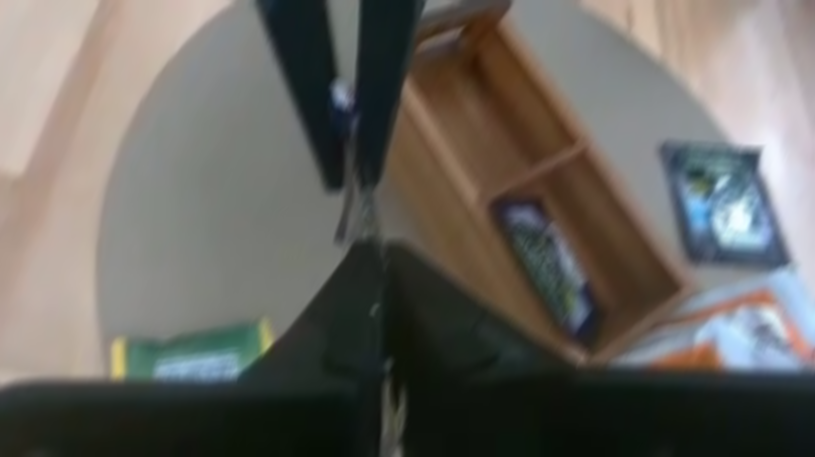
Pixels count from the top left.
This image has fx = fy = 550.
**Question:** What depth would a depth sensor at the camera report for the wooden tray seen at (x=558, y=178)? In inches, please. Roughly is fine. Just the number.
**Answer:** 10

